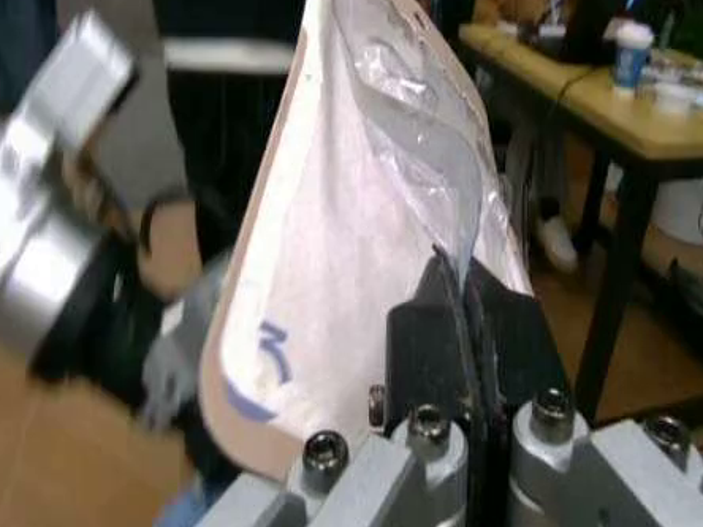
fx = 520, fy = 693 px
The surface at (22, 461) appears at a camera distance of 1352 millimeters.
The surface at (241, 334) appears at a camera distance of 143 millimeters.
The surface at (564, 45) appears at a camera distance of 1462 millimeters.
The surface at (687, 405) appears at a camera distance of 1483 millimeters.
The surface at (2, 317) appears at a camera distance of 237 millimeters.
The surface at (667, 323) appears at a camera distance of 1887 millimeters.
